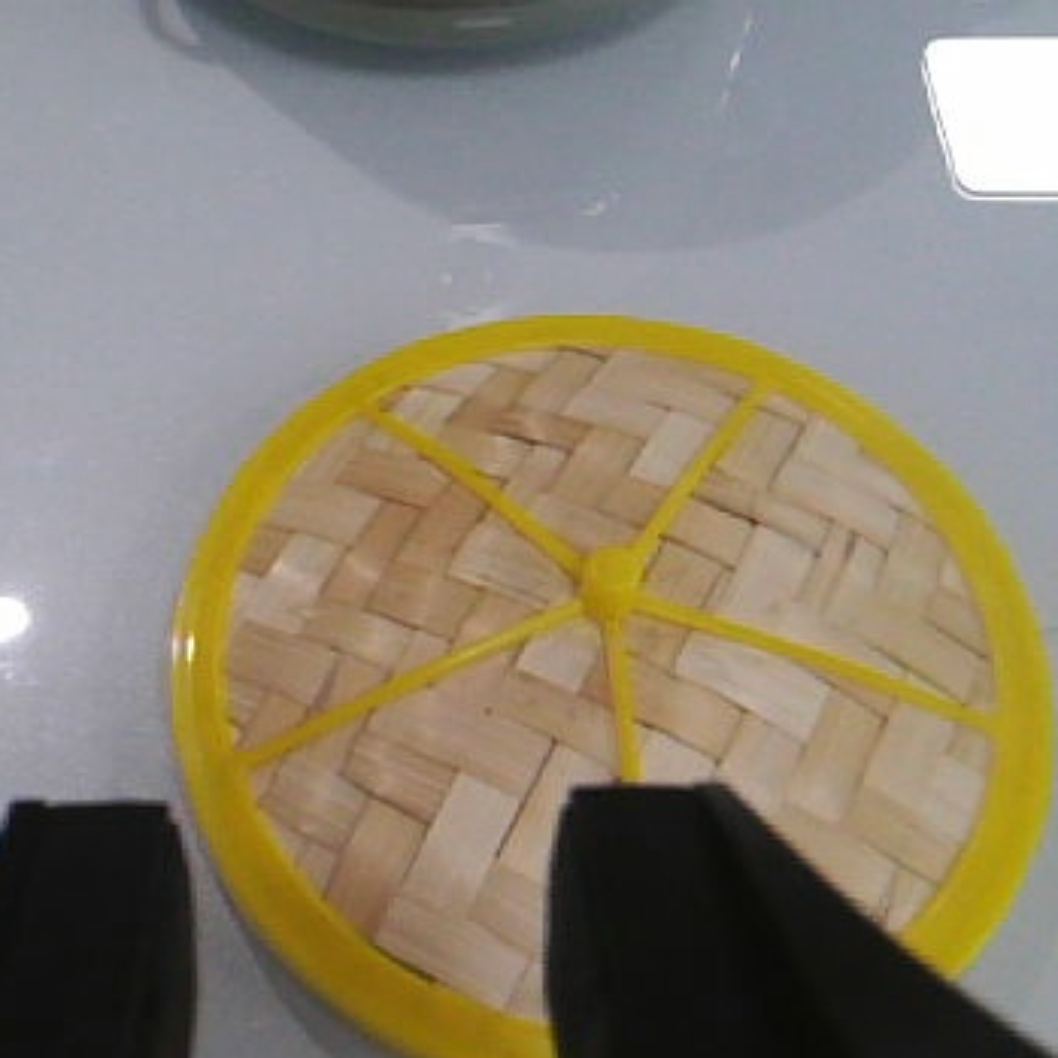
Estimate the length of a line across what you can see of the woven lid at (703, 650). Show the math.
Real span ≈ 22.2 cm
Edge pixels: (197, 816), (1004, 552)
Span in the image = √((1004 - 197)² + (816 - 552)²) = 849 px
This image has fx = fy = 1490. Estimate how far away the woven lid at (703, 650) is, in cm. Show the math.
Distance = focal length · real span / span in the image = 1490 · 22.2 / 849 = 39.0 cm
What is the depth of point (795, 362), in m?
0.43
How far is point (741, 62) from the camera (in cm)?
53.9
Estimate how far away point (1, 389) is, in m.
0.46
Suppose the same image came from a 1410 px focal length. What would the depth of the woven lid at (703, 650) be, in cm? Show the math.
Distance = focal length · real span / span in the image = 1410 · 22.2 / 849 = 36.9 cm
